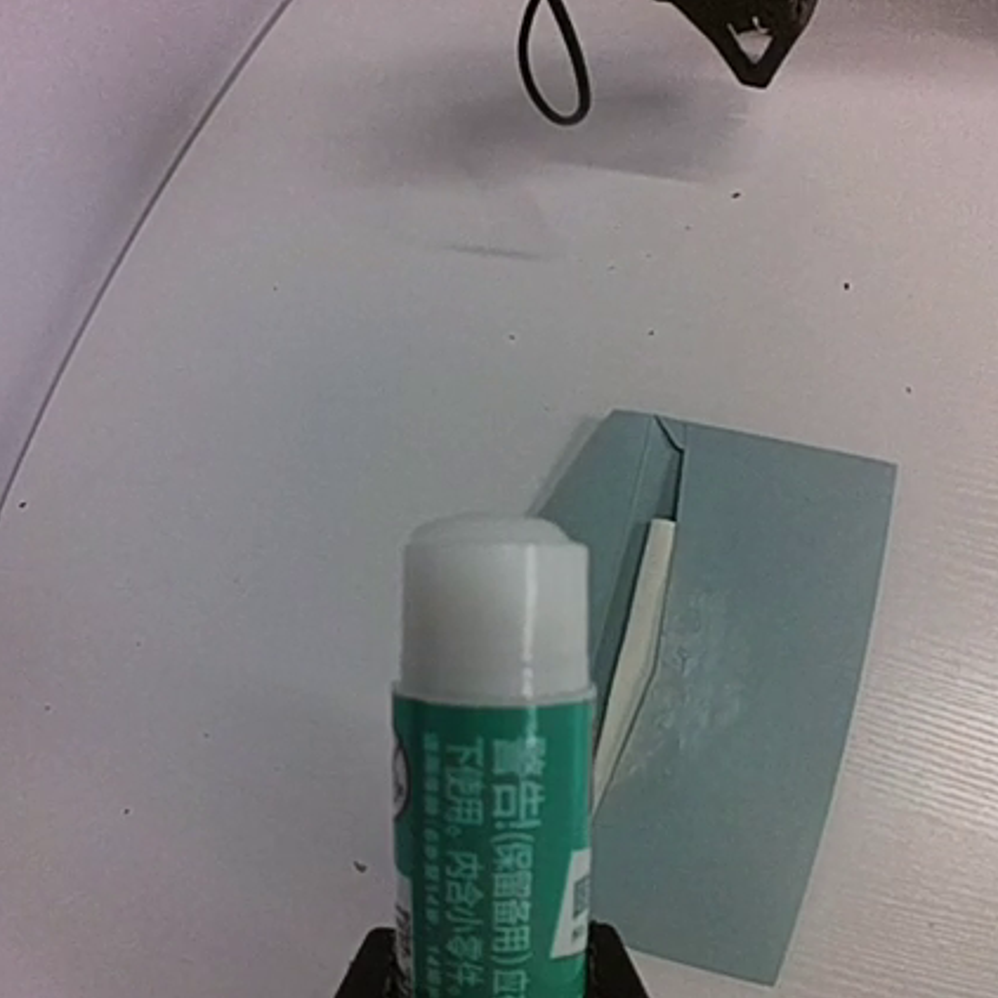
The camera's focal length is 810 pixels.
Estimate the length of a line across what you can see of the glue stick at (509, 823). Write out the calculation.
Physical size: about 1.8 cm
Edge pixels: (395, 823), (588, 823)
Size in the image = 588 - 395 = 193 px
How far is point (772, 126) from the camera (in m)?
0.38
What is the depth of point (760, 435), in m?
0.34
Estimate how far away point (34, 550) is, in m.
0.46
